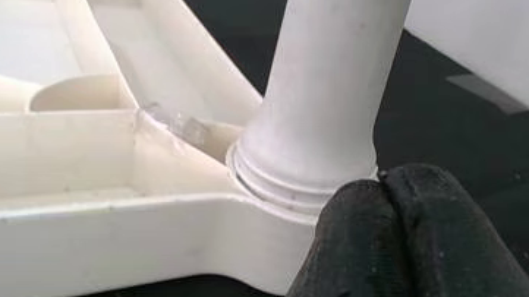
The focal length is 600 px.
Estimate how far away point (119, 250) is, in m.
0.181
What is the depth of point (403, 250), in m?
0.073
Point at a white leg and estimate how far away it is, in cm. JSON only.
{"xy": [306, 145], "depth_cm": 19.1}
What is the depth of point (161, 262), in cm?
19.4
